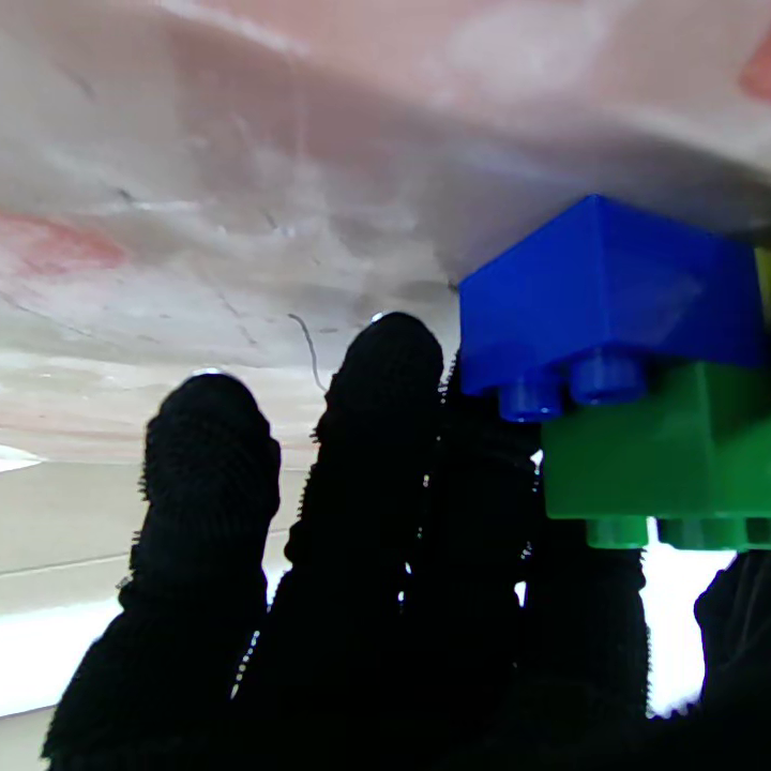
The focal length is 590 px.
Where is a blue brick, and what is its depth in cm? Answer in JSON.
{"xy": [622, 292], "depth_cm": 6.7}
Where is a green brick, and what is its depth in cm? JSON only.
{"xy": [698, 456], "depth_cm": 7.2}
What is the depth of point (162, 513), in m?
0.09
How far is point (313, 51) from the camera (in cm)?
5.1
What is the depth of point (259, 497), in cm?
9.7
